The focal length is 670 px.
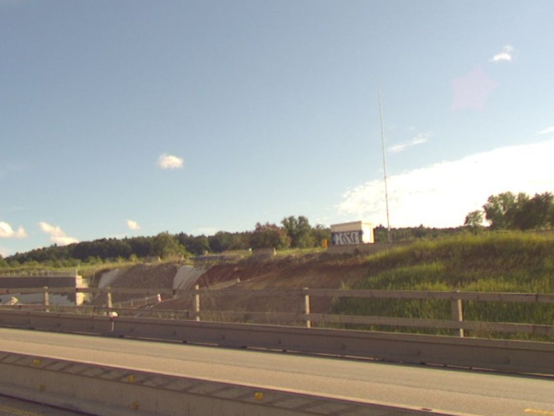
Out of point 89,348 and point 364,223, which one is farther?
point 364,223

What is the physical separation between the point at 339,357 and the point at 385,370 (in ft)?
7.55

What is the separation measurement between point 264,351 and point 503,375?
191 inches

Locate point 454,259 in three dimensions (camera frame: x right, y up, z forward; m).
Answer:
(13.22, -3.79, 52.24)

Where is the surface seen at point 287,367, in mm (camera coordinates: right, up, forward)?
(156, -2452, 10558)

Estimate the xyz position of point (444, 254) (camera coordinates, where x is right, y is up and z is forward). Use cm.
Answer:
(1292, -358, 5389)

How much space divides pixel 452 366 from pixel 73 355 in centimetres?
652

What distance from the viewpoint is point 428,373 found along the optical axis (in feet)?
34.1

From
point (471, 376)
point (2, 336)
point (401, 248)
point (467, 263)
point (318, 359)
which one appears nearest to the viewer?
point (471, 376)

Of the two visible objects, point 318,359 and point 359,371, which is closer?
point 359,371

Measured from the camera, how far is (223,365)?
34.6ft

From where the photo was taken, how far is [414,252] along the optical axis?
56262 mm

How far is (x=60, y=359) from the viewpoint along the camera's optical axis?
10.4 metres

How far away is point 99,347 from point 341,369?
18.0 feet

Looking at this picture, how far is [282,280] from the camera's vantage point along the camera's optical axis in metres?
63.4

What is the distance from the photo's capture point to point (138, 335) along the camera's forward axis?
16020mm

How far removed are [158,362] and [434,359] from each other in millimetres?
4739

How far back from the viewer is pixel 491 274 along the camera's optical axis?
48256 mm

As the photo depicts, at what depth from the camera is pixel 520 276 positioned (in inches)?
1822

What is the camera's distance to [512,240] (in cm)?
5134

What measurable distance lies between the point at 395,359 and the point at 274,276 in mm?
53401

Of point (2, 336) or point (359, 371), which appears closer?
point (359, 371)

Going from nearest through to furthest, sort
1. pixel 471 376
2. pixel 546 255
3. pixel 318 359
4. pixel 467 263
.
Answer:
1. pixel 471 376
2. pixel 318 359
3. pixel 546 255
4. pixel 467 263
